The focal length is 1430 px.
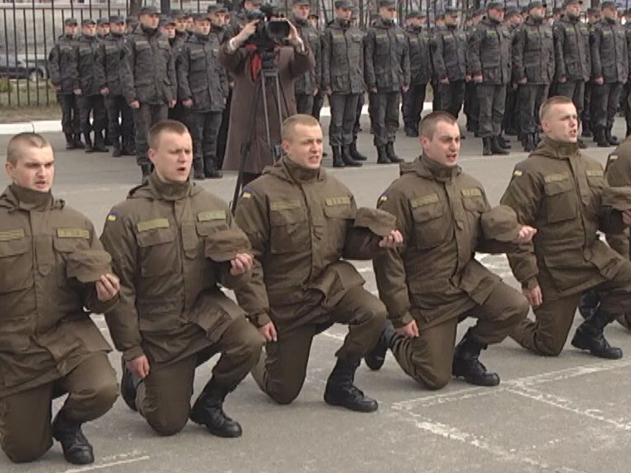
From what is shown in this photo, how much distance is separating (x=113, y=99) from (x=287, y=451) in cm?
1453

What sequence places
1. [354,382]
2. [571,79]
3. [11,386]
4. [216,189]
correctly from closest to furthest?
[11,386] → [354,382] → [216,189] → [571,79]

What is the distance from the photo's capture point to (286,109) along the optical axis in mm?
11185

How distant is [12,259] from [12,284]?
0.35 ft

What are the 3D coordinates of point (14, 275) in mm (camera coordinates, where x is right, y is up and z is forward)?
(-1265, -169, 6266)

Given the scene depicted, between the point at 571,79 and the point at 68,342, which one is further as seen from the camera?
the point at 571,79

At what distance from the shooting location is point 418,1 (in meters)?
38.1

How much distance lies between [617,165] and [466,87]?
1336 centimetres

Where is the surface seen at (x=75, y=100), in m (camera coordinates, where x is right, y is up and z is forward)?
(-3.56, 2.03, 22.11)

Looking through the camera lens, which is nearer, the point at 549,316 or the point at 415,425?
the point at 415,425

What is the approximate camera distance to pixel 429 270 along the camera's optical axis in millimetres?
7768

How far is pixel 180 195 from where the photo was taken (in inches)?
275

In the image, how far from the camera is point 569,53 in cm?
2050

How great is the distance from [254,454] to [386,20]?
13473 millimetres

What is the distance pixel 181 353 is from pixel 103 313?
0.60 m

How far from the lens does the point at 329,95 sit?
18.9 metres

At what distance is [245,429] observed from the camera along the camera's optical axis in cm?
709

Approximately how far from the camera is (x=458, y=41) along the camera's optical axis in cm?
2049

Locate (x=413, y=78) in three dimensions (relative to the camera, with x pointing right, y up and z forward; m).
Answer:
(1.44, 2.32, 21.04)

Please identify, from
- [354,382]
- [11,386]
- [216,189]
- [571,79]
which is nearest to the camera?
[11,386]

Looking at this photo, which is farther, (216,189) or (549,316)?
(216,189)

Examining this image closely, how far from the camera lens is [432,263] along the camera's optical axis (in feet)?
25.5

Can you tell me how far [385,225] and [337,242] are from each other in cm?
28
